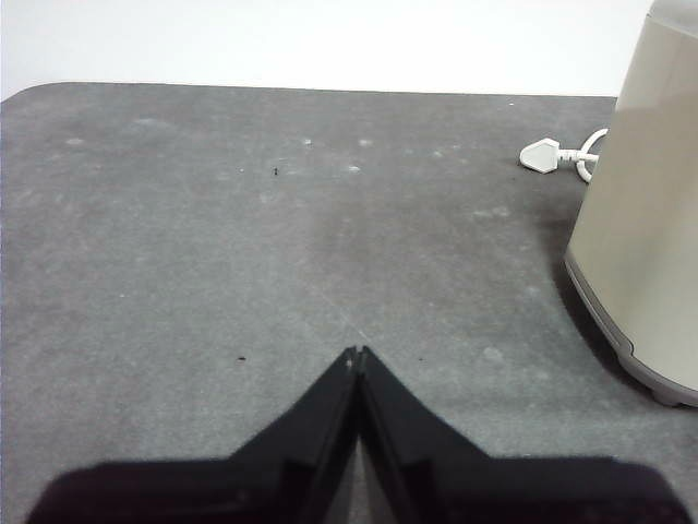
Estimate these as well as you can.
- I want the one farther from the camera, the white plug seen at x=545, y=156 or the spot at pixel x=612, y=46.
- The spot at pixel x=612, y=46.
